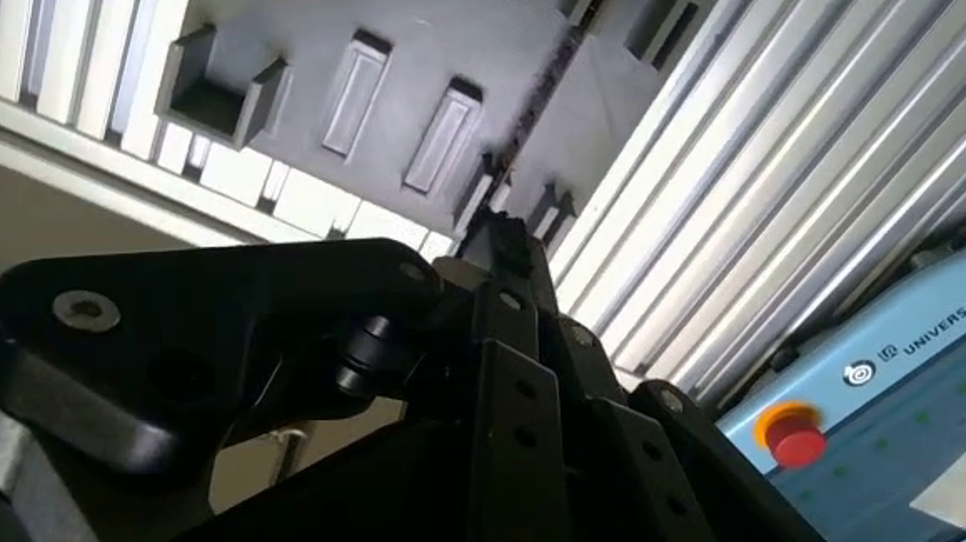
What's the actual width across the round red button at (x=794, y=441)? Give it in meters.
Roughly 0.027 m.
